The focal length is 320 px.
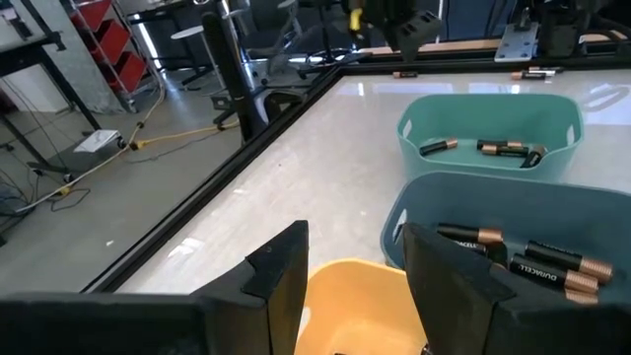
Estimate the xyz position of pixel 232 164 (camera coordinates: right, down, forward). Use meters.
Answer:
(-0.120, -0.022, 0.443)

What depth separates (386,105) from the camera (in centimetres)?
51.1

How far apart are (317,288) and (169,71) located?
187.37 inches

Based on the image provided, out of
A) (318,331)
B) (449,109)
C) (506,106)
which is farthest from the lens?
(449,109)

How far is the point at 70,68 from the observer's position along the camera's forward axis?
3168 mm

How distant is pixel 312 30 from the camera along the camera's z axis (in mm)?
3266

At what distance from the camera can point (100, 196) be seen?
234.3 centimetres

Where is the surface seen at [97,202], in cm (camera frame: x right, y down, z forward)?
(-159.6, 16.1, 228.1)

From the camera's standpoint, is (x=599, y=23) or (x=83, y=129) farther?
(x=83, y=129)

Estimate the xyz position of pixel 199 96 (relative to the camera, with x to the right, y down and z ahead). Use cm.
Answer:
(-139.3, -98.8, 373.3)

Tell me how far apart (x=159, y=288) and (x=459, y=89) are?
489 mm

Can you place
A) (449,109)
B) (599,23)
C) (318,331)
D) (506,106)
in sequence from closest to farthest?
(318,331) < (506,106) < (449,109) < (599,23)

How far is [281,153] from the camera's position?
0.464 m

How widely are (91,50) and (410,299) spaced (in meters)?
4.096

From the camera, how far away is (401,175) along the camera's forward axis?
36.6 centimetres

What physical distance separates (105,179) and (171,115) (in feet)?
3.678

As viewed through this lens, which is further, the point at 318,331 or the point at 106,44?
the point at 106,44

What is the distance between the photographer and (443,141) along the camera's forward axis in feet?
1.239

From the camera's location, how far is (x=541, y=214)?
0.772 ft

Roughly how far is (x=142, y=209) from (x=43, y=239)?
2.213 feet

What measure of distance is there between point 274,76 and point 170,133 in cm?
130.1

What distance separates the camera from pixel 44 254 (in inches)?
75.31

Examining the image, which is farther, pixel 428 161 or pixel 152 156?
pixel 152 156
